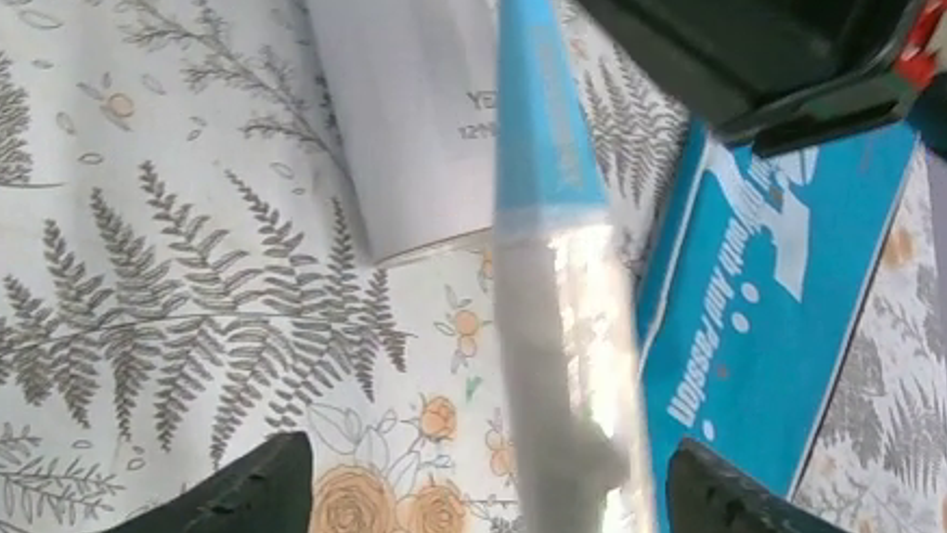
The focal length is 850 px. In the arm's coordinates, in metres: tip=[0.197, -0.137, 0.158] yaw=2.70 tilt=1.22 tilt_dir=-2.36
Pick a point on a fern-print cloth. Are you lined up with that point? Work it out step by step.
Fern-print cloth: pixel (85, 278)
Spot straight below the gripper: (144, 483)
Offset right in the picture ~ -0.024 m
Offset up in the picture ~ 0.060 m
Picture right, in the arm's axes = (cos(yaw), sin(yaw)) = (cos(2.70), sin(2.70)) = (-0.904, 0.427)
Picture up, in the arm's axes = (-sin(yaw), cos(yaw)) = (-0.427, -0.904)
Move = offset right * picture right + offset up * picture up = -0.024 * (-0.904, 0.427) + 0.060 * (-0.427, -0.904) = (-0.004, -0.064) m
Target = tip + move = (0.197, -0.137) + (-0.004, -0.064) = (0.193, -0.201) m
Length of the move = sqrt((-0.004)**2 + (-0.064)**2) = 0.064 m
Lined up (within 0.02 m)? 0.064 >= 0.02, so no
